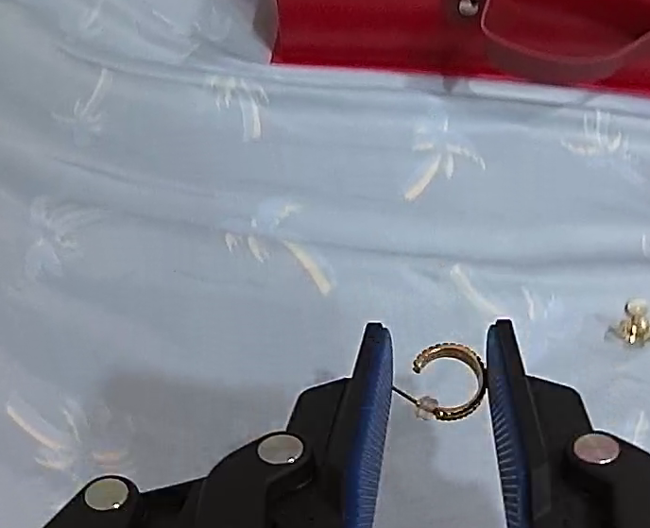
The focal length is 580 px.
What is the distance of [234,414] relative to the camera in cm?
18.9

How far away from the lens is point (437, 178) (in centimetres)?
25.1

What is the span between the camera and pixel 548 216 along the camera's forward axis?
0.238 meters

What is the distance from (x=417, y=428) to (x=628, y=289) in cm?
10.6

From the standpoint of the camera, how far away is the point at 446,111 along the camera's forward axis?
27.4 cm

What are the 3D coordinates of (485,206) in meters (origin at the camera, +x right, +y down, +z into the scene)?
(0.068, -0.024, 0.241)

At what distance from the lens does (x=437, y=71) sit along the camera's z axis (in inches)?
11.49

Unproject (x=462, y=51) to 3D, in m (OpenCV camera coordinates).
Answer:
(0.070, -0.111, 0.282)

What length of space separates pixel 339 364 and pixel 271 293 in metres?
0.038

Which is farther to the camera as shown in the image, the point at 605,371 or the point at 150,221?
the point at 150,221

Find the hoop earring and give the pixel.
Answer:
[450,383]

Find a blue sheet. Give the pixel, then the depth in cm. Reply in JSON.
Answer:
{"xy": [59, 189], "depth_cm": 24.7}

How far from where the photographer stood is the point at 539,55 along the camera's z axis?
9.25 inches

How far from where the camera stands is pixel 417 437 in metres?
0.183

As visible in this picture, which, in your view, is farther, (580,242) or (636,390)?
(580,242)

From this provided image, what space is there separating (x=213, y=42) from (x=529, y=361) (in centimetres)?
23.9

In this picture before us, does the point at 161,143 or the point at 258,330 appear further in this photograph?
the point at 161,143

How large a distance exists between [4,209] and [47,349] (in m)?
0.081

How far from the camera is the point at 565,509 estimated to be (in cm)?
6.7
